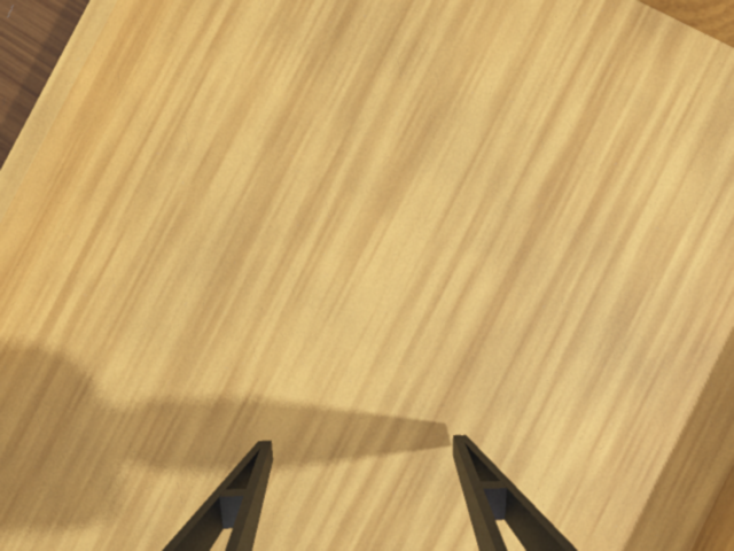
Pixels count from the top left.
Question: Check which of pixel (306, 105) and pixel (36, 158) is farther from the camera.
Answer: Pixel (306, 105)

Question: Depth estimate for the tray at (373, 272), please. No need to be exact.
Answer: 16 cm

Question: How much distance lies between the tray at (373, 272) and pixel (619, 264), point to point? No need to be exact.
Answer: 8 cm

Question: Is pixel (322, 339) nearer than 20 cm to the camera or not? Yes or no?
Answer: Yes

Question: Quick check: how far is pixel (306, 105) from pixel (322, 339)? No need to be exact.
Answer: 8 cm

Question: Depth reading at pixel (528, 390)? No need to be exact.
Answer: 16 cm

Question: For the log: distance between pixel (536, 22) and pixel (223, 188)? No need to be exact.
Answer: 12 cm

